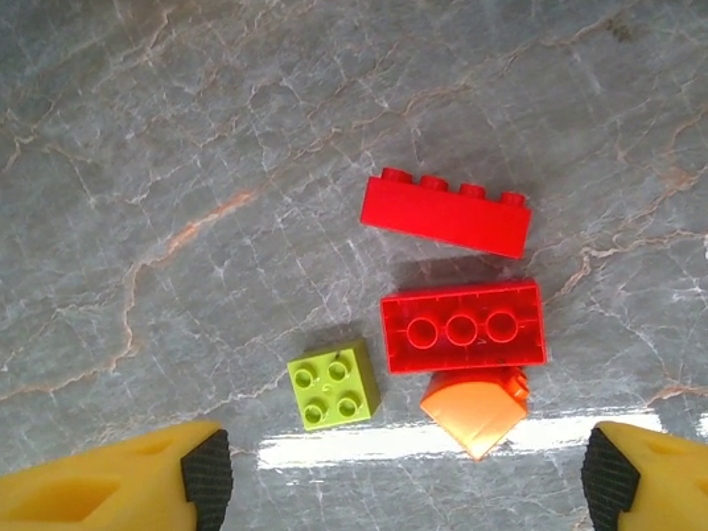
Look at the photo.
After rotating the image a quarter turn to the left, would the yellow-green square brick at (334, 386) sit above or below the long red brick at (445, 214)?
below
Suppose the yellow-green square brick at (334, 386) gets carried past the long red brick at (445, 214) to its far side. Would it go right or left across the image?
right
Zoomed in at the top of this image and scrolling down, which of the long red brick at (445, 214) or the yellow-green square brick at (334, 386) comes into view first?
the long red brick
